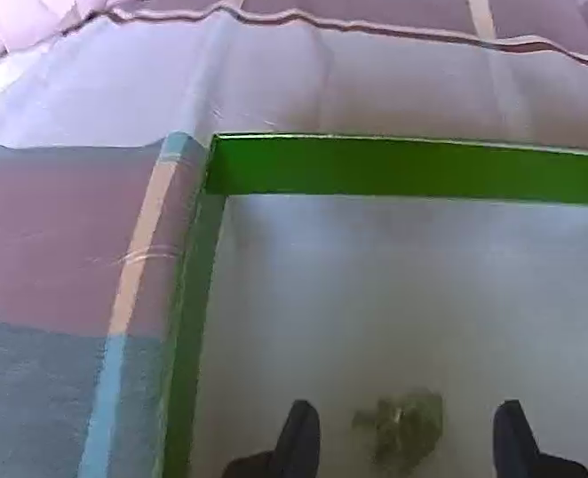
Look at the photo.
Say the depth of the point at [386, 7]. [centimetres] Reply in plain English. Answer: The depth is 41.7 cm.
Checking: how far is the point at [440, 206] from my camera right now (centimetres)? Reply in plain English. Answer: About 24.0 cm.
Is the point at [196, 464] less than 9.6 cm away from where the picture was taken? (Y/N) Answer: N
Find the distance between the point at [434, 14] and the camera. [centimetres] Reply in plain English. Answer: Close to 41.0 cm.
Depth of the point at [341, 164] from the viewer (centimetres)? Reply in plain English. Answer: Maybe 22.5 cm.
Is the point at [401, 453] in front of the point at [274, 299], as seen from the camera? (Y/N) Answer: Y
